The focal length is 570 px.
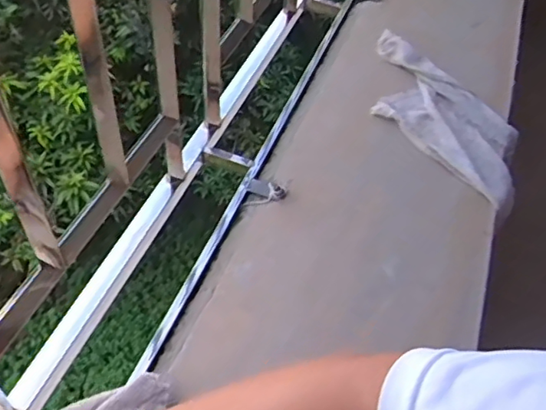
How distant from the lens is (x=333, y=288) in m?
0.605

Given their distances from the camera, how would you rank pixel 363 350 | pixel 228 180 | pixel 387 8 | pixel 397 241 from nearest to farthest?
1. pixel 363 350
2. pixel 397 241
3. pixel 228 180
4. pixel 387 8

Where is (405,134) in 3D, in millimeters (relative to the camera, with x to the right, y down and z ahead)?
(178, -95, 761)

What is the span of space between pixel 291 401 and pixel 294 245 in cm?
30.7

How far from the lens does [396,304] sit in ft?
1.951

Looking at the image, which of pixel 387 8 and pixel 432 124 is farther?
pixel 387 8

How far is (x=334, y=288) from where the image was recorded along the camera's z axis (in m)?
0.605

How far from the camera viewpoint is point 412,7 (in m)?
1.033

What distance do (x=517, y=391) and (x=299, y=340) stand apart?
12.09 inches

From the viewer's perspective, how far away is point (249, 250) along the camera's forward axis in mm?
623

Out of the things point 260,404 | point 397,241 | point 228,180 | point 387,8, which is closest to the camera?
point 260,404

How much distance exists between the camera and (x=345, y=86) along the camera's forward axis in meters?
0.843

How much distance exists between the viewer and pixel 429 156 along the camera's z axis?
73.8 centimetres

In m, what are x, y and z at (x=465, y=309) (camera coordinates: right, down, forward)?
(0.203, 0.110, 0.598)

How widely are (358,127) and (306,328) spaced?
30.8 cm

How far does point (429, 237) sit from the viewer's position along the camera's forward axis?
0.657 m

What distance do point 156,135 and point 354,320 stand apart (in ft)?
0.941

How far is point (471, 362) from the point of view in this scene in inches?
12.14

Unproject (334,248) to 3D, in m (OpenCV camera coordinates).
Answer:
(0.070, 0.049, 0.642)

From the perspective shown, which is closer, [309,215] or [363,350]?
[363,350]

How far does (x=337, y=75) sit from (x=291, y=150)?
0.192 metres

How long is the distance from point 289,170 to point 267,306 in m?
0.203

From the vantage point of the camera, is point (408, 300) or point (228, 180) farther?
point (228, 180)
